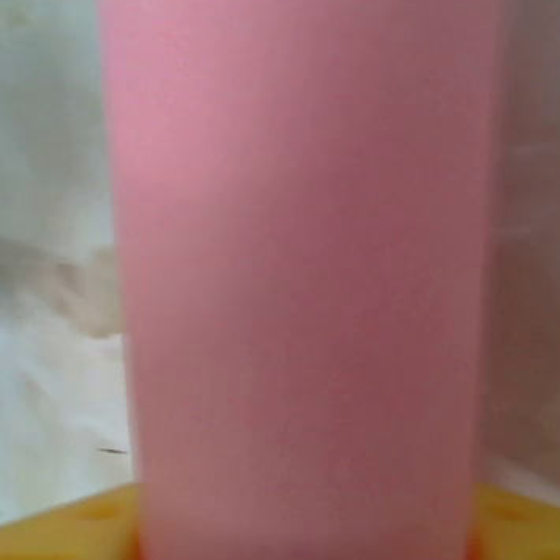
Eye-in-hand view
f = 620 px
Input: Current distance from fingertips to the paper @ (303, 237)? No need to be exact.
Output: Approximately 5 cm.
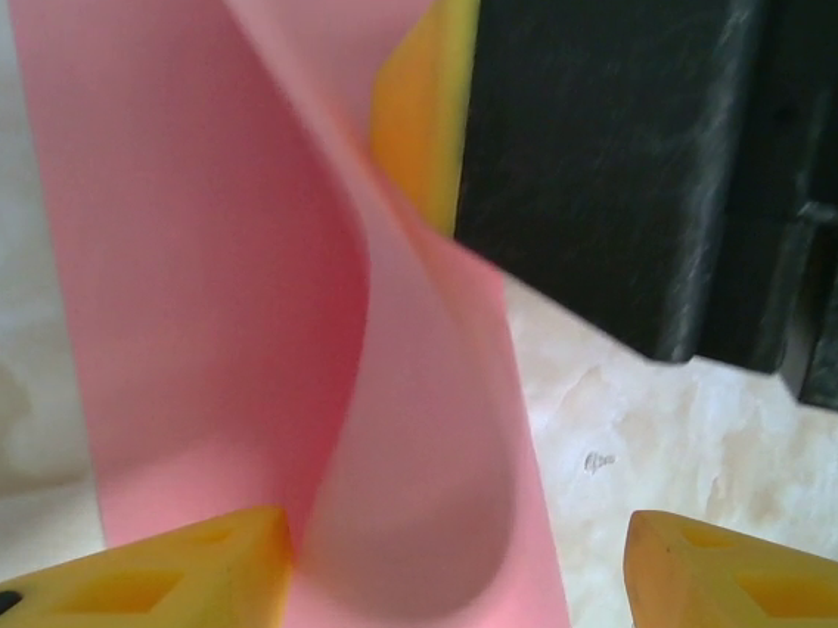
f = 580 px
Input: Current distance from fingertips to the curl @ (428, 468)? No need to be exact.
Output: Approximately 5 cm.
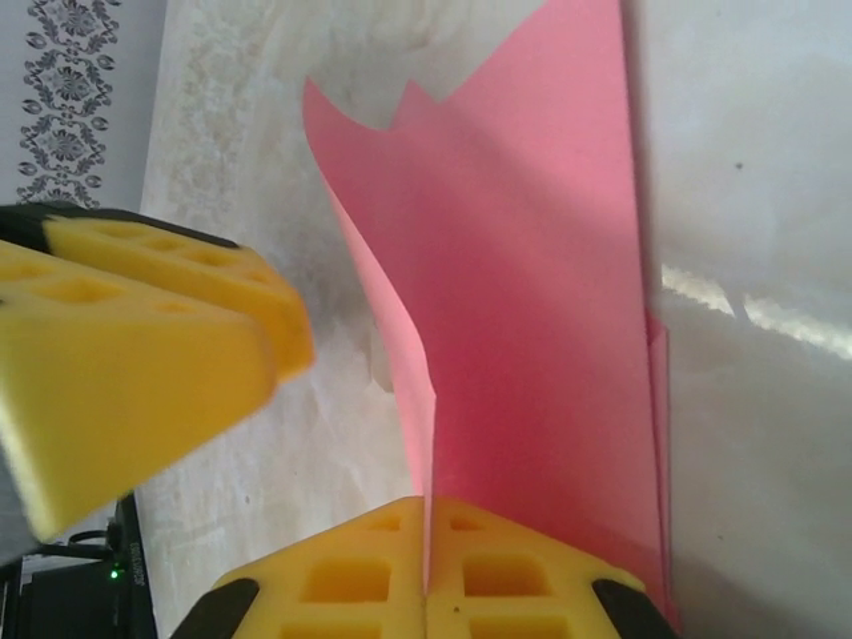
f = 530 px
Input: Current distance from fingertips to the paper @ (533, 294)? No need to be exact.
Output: Approximately 4 cm.
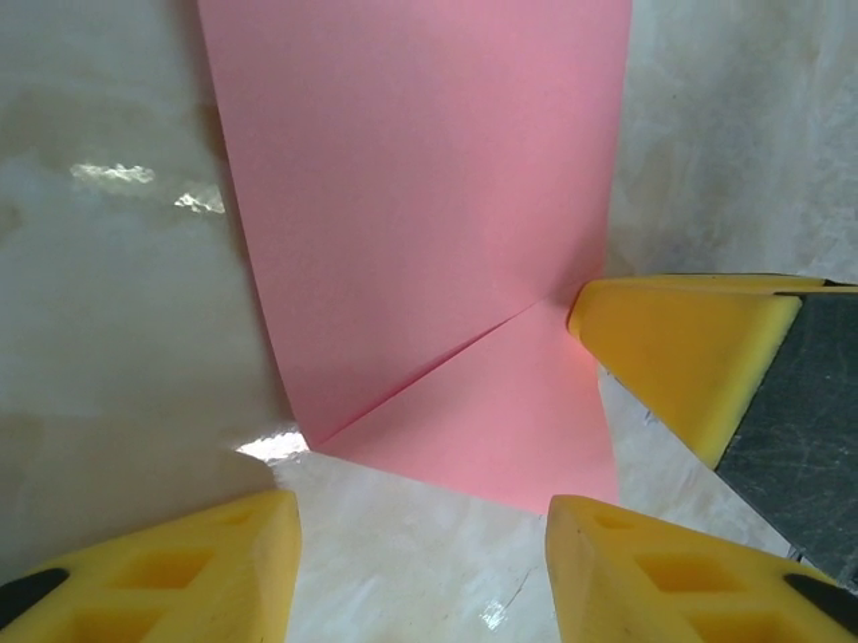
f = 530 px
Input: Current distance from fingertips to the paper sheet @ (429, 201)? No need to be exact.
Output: Approximately 6 cm.
